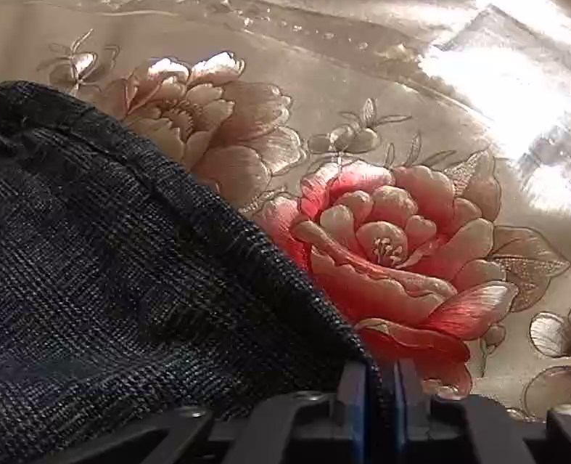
For this image, determine the depth of the spot at (x=558, y=313). Roughly is fine. Write numbers in words. Answer: one hundred sixty-six millimetres
For this image, determine the depth of the spot at (x=342, y=269). Roughly is fine. Write numbers in words. Answer: one hundred eighty-six millimetres
For this image, determine the depth of the spot at (x=249, y=317). Roughly is fine. Write numbers in words. Answer: one hundred fifty-seven millimetres
For this image, determine the depth of the spot at (x=252, y=362). Roughly is fine. Write numbers in words. Answer: one hundred fifty millimetres
For this image, determine the depth of the spot at (x=189, y=25). Roughly is fine. Write numbers in words. Answer: two hundred eighty-five millimetres
